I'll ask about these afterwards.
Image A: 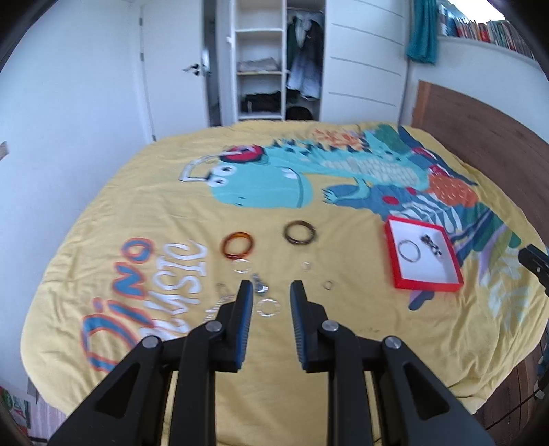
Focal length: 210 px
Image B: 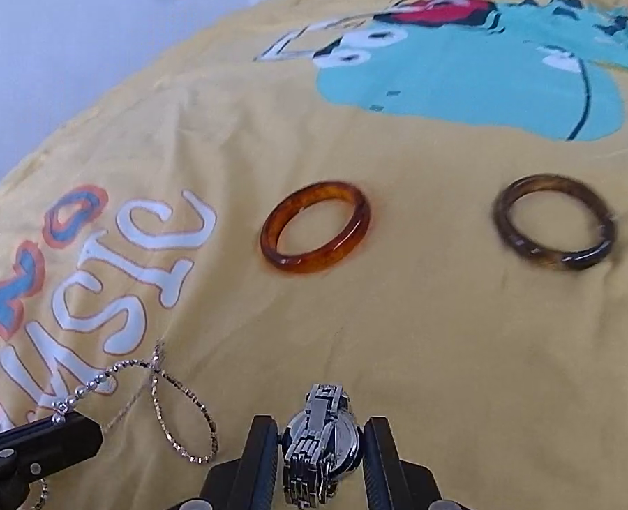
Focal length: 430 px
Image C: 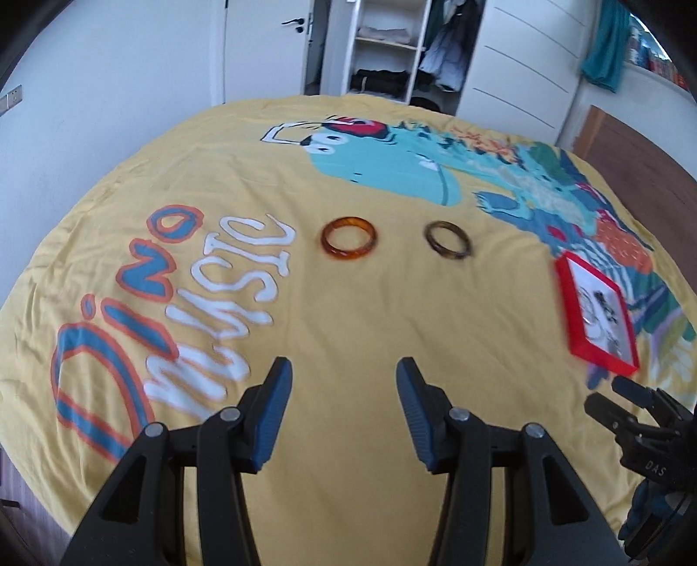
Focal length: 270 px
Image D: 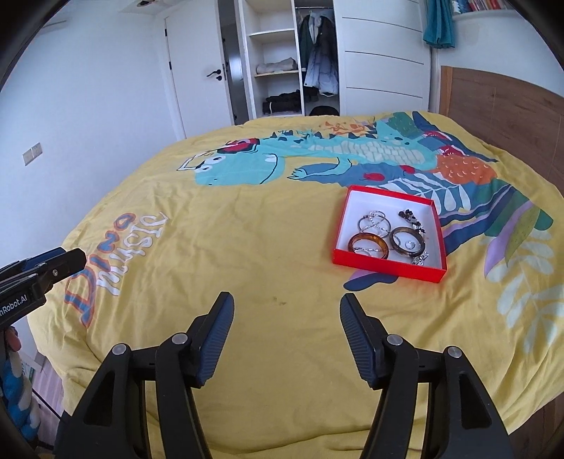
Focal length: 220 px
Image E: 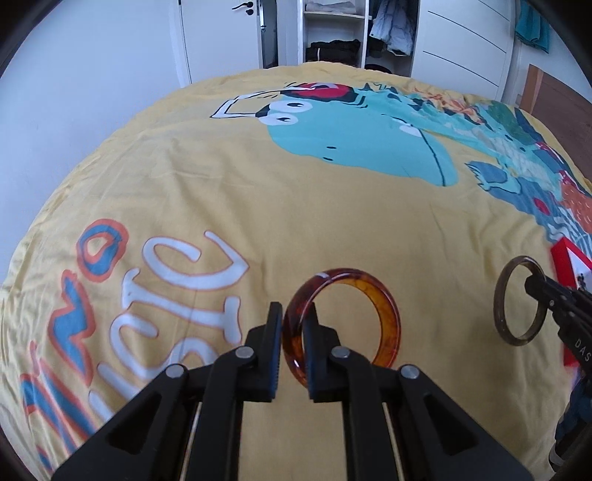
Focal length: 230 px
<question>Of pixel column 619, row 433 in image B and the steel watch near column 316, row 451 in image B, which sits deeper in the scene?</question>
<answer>I'd go with pixel column 619, row 433 in image B.</answer>
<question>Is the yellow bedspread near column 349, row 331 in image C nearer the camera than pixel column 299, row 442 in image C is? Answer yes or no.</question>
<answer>No</answer>
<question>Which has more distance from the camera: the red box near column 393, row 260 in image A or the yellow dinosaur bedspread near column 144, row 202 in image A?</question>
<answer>The farther one is the yellow dinosaur bedspread.</answer>
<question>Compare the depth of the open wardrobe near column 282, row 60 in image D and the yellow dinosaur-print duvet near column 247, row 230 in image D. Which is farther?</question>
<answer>The more distant is the open wardrobe.</answer>
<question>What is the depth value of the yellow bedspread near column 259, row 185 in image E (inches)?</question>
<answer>About 9.8 inches.</answer>
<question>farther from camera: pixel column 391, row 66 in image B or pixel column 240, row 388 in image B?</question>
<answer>It would be pixel column 391, row 66 in image B.</answer>
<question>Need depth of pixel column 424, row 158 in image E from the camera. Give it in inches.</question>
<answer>Looks like 11.7 inches.</answer>
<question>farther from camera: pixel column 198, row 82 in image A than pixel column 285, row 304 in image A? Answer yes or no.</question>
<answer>Yes</answer>
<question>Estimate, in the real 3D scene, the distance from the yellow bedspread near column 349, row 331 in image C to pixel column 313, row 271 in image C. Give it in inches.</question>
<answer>roughly 3.5 inches</answer>
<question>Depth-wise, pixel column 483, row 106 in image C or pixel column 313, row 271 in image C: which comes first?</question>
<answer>Pixel column 313, row 271 in image C is nearer.</answer>
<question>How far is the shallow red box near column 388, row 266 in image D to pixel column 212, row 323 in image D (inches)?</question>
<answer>roughly 12.4 inches</answer>
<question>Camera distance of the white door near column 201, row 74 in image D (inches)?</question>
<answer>The depth is 59.2 inches.</answer>
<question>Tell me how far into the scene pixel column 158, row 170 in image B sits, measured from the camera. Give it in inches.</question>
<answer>That's 15.1 inches.</answer>
